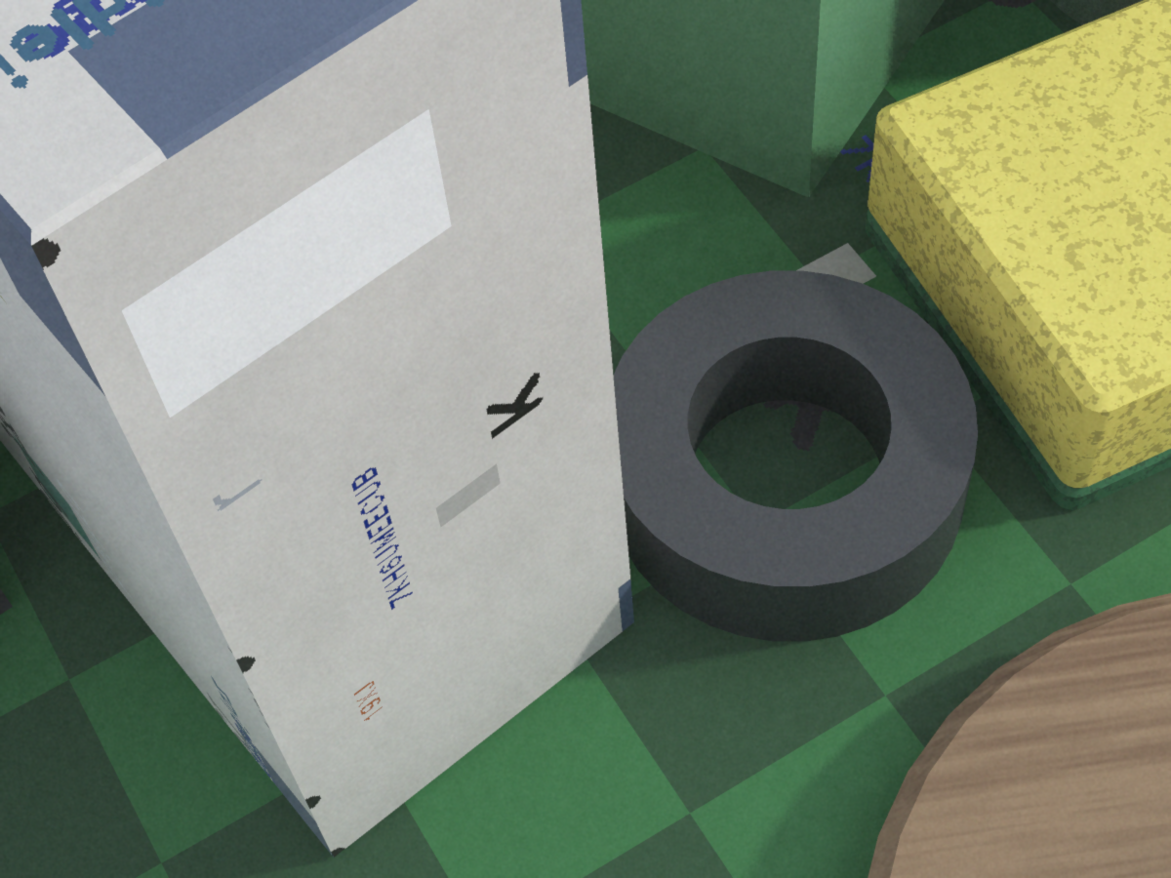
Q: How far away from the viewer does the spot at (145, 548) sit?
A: 244 millimeters.
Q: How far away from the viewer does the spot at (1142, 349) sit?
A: 296 millimeters.
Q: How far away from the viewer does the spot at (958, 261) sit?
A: 316 millimeters.
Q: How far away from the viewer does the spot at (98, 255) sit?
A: 172 millimeters.
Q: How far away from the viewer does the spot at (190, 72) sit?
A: 174 millimeters.
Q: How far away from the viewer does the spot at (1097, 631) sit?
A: 293 millimeters.
